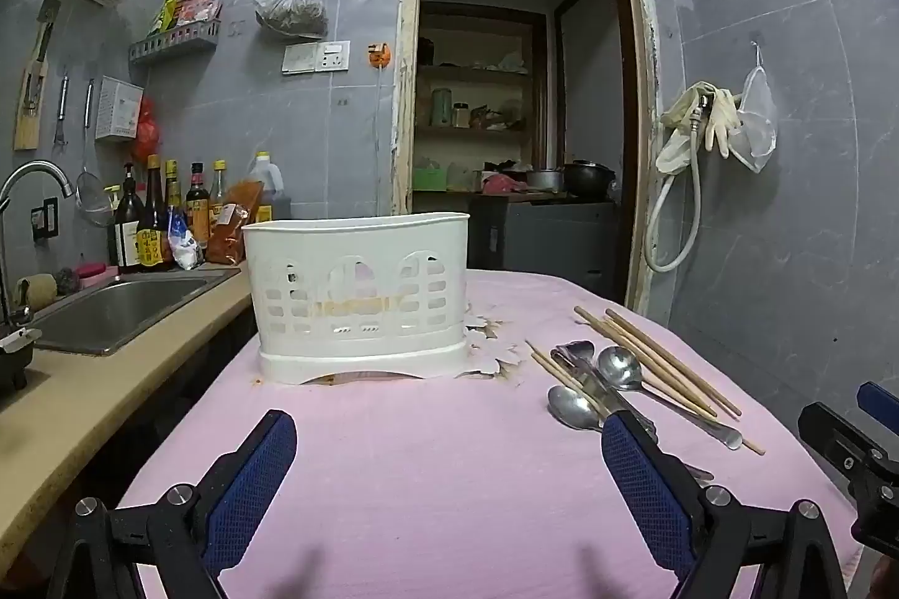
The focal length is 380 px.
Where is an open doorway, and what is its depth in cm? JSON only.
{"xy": [505, 105], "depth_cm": 208.0}
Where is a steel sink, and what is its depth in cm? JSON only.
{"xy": [120, 310], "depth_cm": 59.2}
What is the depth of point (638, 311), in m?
1.063
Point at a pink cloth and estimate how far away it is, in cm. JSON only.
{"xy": [431, 508], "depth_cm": 17.0}
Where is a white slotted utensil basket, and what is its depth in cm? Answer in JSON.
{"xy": [355, 292], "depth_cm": 27.7}
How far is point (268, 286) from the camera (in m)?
0.276
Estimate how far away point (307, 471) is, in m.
0.190
